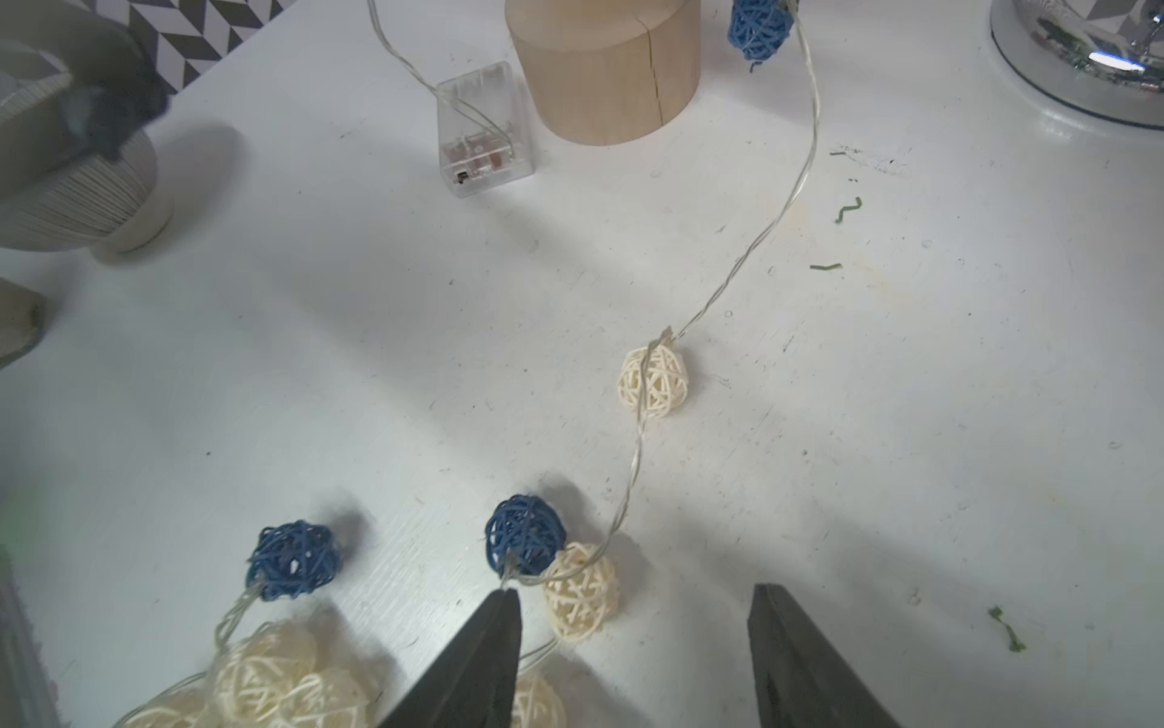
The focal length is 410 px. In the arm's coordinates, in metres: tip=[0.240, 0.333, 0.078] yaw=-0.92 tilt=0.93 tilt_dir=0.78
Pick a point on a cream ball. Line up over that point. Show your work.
Cream ball: pixel (582, 596)
Going straight down, the gripper lands at: (618, 596)
Offset right in the image ≈ -0.013 m
Offset up in the image ≈ 0.000 m
Image right, in the arm's axes = (cos(yaw), sin(yaw)) = (cos(-0.92), sin(-0.92)) = (0.606, -0.796)
Image up, in the arm's axes = (-sin(yaw), cos(yaw)) = (0.796, 0.606)
Move = offset right × image right + offset up × image up = -0.013 × (0.606, -0.796) + 0.000 × (0.796, 0.606) = (-0.008, 0.010) m
Target = tip + move = (0.240, 0.333) + (-0.008, 0.010) = (0.232, 0.343) m
Length of the move = √((-0.008)² + 0.010²) = 0.013 m
Lined up before the move (within 0.02 m)? 0.013 < 0.02, so yes
